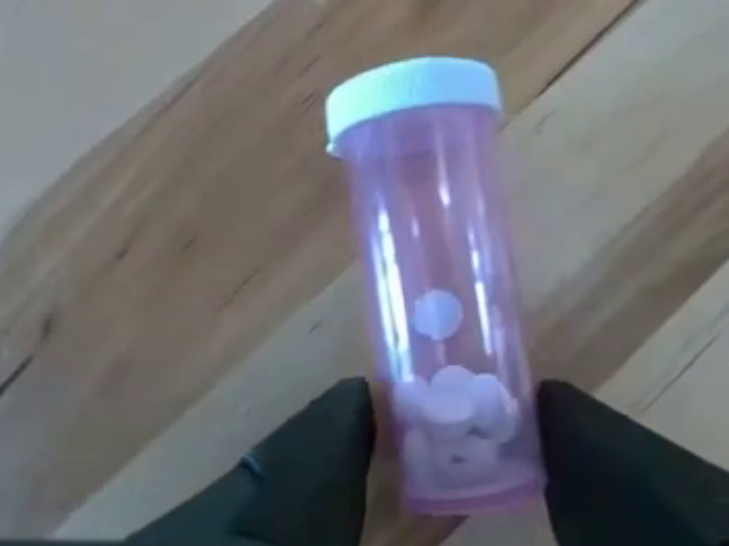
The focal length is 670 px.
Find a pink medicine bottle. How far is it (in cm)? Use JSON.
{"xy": [413, 113], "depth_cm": 9.4}
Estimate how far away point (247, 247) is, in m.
0.11
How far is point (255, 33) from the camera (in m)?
0.12
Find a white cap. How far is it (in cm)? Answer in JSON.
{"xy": [436, 79], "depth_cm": 9.2}
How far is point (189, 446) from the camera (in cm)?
10.7
